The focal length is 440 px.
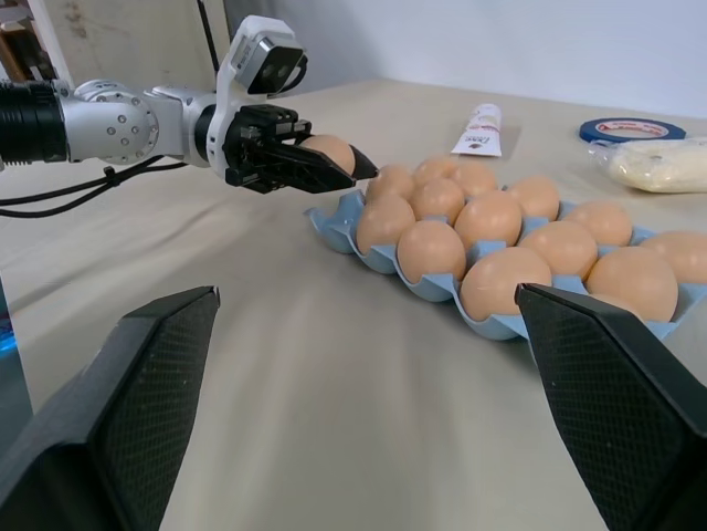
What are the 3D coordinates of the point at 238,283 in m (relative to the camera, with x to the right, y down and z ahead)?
(-0.080, 0.015, 0.320)

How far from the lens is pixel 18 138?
0.280 m

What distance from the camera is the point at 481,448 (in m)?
0.189

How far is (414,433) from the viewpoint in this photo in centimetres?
19.9

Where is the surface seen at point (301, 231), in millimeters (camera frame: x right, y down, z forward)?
(-40, -28, 383)

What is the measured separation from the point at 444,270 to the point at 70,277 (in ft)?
0.956

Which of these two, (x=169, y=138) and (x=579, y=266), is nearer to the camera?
(x=579, y=266)

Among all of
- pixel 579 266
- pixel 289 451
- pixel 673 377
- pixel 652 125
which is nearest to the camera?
pixel 673 377

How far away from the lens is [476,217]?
0.293 m

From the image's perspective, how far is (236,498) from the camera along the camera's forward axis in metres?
0.179

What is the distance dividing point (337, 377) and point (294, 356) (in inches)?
1.21

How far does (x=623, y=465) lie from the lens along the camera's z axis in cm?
6.5

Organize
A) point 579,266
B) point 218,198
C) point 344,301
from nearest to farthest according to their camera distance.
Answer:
point 579,266, point 344,301, point 218,198

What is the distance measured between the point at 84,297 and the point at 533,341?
32.4cm

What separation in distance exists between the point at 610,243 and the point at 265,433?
23.2 cm

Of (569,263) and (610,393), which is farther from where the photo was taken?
(569,263)

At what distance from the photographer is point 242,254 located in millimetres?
356

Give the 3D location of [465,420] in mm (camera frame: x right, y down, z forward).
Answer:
(55, 73, 202)

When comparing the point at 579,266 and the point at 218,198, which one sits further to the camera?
the point at 218,198

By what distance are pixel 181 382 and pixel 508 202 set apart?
0.266m

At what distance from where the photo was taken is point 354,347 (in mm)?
253

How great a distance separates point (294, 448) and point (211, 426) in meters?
0.045

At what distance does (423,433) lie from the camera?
198mm
